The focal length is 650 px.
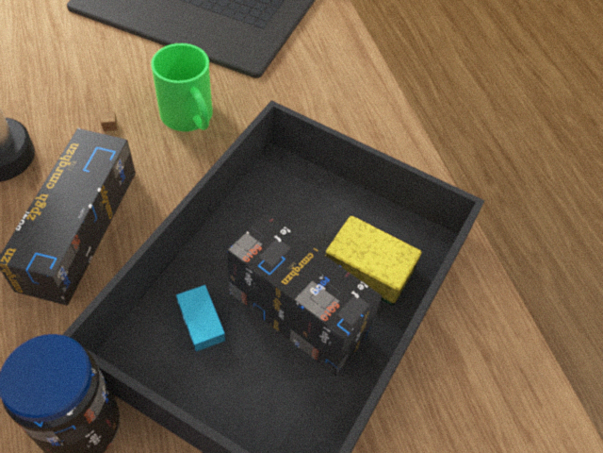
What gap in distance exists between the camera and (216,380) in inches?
27.79

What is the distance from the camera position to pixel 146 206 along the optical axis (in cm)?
83.4

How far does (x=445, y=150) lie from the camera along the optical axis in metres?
2.095

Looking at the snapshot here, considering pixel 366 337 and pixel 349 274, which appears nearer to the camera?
pixel 349 274

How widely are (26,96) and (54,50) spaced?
10.1 cm

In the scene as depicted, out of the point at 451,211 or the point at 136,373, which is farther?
the point at 451,211

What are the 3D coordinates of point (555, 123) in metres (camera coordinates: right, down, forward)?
(0.855, -0.348, 2.193)

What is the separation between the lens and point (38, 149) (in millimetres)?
877

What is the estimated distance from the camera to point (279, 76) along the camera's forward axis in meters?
0.982

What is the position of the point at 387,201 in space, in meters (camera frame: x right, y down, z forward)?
(0.114, -0.033, 0.857)

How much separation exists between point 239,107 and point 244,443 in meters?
0.481

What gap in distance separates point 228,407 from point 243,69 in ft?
1.674

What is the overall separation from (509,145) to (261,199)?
148.7 centimetres

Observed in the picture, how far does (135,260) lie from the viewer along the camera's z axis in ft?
2.304

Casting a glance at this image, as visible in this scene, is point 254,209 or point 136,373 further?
point 254,209

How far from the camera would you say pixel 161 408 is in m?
0.617

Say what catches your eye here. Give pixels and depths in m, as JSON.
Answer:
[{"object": "mug", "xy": [185, 93], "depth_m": 0.852}, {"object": "sponge", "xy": [374, 258], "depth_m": 0.758}]

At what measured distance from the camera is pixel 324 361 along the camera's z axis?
2.327 feet
